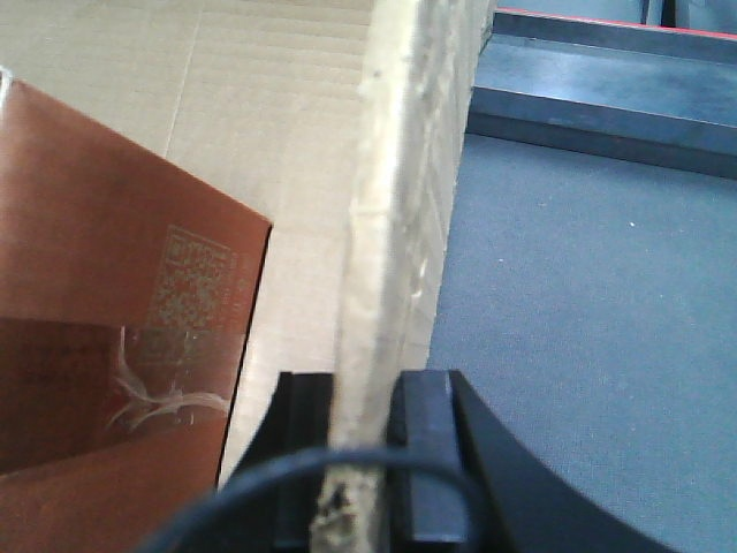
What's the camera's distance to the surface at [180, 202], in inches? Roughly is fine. About 7 in from the camera.
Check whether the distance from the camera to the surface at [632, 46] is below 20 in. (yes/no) no
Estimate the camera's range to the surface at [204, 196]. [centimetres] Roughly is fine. Around 20 cm.
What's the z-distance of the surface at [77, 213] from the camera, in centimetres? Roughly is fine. 14 cm from the camera.
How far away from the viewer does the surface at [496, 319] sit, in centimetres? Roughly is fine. The camera is 62 cm from the surface at [496, 319].
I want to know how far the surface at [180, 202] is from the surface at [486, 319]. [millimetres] Somewhere around 480 mm.
